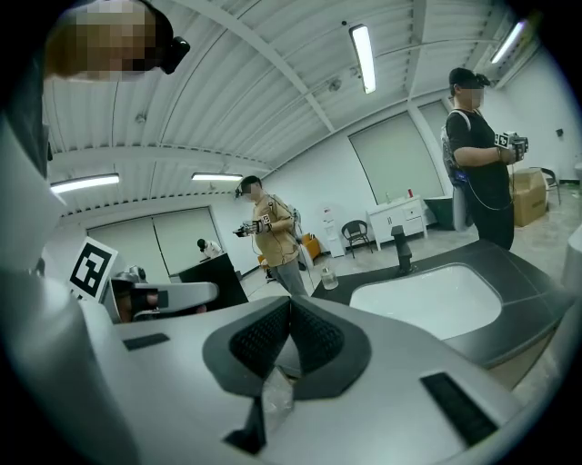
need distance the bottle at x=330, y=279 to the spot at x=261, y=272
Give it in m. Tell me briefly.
Approximately 3.72 m.
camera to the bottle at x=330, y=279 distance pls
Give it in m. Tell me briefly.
0.56 m or so.
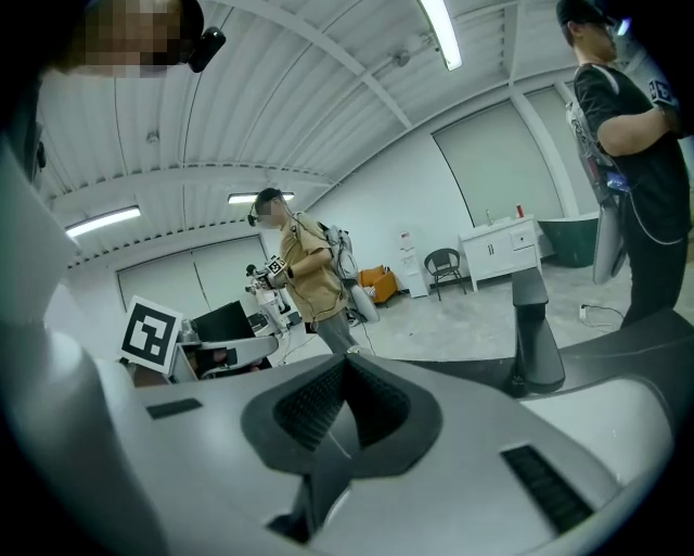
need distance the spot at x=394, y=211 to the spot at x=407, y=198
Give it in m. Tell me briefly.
Approximately 0.33 m.
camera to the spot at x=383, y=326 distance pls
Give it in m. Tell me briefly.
2.21 m or so.
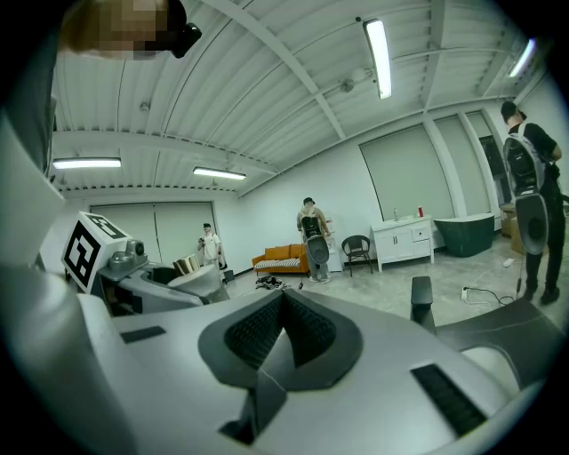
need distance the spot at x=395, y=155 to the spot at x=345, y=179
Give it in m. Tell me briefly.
Approximately 1.17 m.
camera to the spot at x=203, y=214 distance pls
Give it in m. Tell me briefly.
3.77 m or so.
